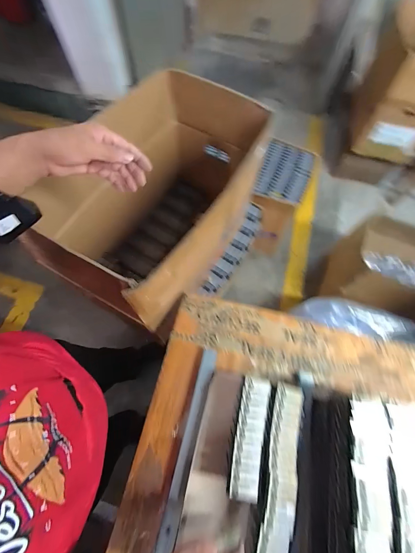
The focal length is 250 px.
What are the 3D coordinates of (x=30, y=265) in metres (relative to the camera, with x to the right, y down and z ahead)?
(-1.008, -0.064, 1.428)

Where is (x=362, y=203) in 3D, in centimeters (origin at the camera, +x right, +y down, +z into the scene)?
(98.8, -46.6, 160.5)

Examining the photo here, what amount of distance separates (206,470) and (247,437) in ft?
0.41

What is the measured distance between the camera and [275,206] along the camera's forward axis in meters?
1.12

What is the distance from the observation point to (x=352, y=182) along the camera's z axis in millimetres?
1774

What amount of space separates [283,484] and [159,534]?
0.785 feet

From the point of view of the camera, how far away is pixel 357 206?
5.254 ft

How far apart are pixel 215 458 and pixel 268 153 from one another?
1.23m

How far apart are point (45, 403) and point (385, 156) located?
6.483 feet

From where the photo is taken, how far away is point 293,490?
1.367 ft

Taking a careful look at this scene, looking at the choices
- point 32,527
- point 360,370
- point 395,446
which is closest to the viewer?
point 32,527

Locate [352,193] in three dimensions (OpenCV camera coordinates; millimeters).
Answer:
(981, -563, 1695)

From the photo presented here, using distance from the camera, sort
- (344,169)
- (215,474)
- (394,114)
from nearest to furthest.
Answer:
(215,474) → (394,114) → (344,169)

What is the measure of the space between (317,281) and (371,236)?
37.3cm

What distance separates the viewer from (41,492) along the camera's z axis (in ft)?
0.73

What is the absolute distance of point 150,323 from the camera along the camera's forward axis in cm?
57.1

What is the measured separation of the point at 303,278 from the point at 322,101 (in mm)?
1600

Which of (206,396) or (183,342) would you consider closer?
(206,396)

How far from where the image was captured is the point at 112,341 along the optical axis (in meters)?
1.33

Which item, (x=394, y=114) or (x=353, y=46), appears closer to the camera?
(x=394, y=114)

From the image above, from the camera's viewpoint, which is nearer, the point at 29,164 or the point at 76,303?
the point at 29,164

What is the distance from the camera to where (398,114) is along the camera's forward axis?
1291 millimetres

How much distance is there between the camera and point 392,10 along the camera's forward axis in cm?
157.8
